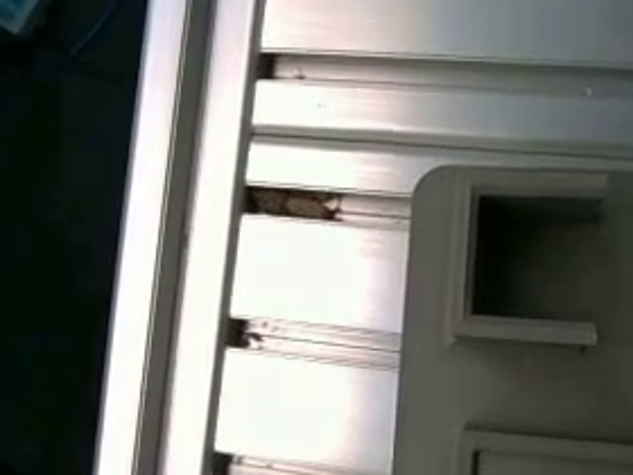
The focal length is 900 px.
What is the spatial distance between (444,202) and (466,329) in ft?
0.122

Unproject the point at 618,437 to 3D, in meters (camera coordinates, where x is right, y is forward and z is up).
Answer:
(0.074, 0.219, -0.049)

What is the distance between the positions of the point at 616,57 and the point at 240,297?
0.118 meters

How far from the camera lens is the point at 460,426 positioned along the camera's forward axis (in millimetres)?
228

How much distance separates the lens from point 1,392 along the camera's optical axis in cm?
122.8

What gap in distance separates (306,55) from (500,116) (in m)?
0.056

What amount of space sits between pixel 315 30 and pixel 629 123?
0.089 m

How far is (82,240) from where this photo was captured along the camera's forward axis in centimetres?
123.4

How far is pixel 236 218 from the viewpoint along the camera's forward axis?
250 mm

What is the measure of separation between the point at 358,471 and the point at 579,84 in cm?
11.9

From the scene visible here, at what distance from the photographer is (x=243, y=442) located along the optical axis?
248 millimetres

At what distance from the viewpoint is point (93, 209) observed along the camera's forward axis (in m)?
1.234

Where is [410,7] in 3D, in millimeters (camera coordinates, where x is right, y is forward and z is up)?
(26, 255, 63)

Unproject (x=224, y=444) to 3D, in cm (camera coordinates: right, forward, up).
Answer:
(-2.6, 24.9, -5.8)

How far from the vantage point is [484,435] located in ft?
0.722

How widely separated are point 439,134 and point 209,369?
90 mm

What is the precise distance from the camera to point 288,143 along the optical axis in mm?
253

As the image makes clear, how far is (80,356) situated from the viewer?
1205 millimetres
